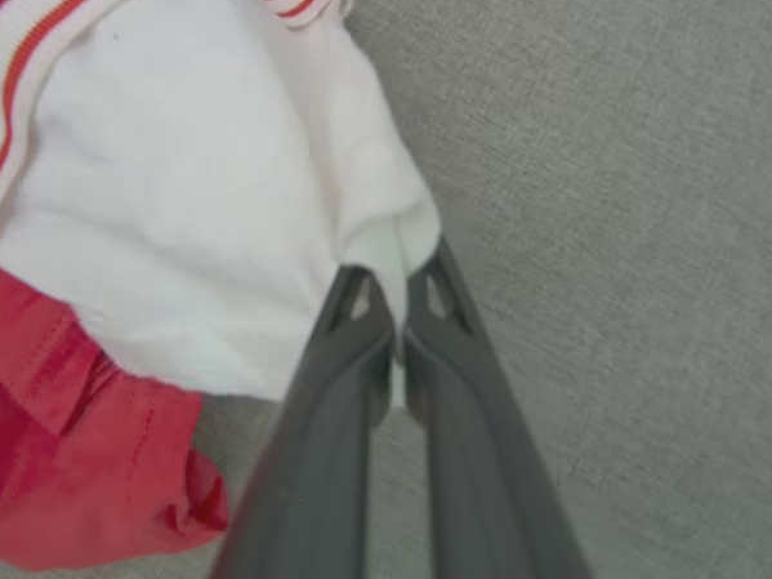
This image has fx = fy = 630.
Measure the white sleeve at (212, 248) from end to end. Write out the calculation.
True size ≈ 8.0 cm
Edges: (169, 382), (284, 25)
Apparent size = √((284 − 169)² + (382 − 25)²) = 375 px
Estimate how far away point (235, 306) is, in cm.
12.1
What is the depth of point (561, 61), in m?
0.21
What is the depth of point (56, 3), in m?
0.13
